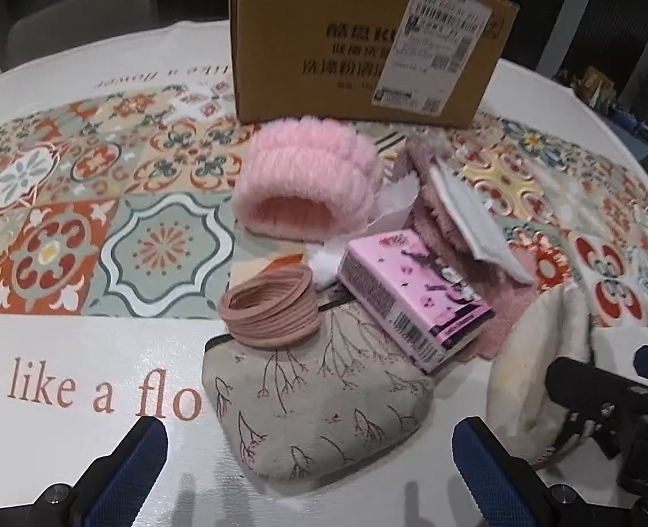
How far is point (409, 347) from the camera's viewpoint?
0.158 meters

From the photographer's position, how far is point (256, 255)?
20.8 cm

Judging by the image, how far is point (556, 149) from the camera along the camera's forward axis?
36.8cm

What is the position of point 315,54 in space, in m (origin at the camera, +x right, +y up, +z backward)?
(-0.005, 0.165, -0.245)

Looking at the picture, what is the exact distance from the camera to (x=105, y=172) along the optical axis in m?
0.243

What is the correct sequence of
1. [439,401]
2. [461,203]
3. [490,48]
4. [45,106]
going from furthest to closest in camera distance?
[45,106], [490,48], [461,203], [439,401]

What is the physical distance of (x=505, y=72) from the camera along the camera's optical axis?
0.529 m

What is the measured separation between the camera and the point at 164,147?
0.871 feet

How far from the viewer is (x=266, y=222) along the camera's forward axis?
202mm

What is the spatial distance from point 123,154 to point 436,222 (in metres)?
0.250

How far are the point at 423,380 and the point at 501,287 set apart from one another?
3.67 inches

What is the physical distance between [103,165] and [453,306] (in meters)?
0.279

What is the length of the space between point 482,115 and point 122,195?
1.266 ft

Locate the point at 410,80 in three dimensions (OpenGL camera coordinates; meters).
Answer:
(0.075, 0.163, -0.278)

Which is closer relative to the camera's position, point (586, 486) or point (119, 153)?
point (586, 486)

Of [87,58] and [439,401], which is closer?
[439,401]

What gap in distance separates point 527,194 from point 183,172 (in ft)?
0.962

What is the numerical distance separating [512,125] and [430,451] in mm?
393

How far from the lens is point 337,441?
124 mm

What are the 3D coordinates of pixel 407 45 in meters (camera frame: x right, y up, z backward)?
(0.069, 0.181, -0.247)

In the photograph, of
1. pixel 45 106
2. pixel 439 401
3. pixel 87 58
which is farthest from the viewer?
pixel 87 58

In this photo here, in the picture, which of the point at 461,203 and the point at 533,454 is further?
the point at 461,203

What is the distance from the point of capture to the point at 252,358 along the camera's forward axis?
0.524ft
